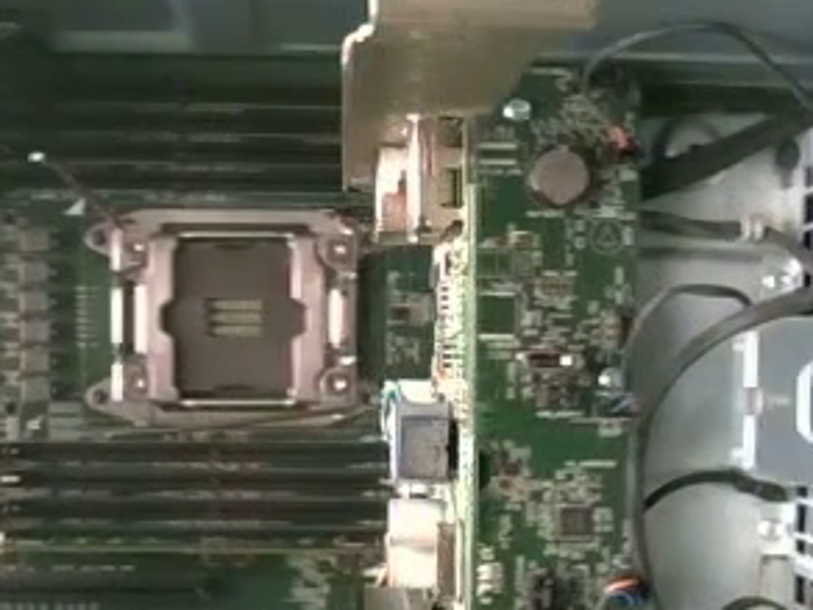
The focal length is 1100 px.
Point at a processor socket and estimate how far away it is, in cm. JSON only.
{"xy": [232, 299], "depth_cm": 38.5}
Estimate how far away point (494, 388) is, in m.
0.39
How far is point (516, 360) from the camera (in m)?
0.39
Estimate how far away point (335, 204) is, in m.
0.39
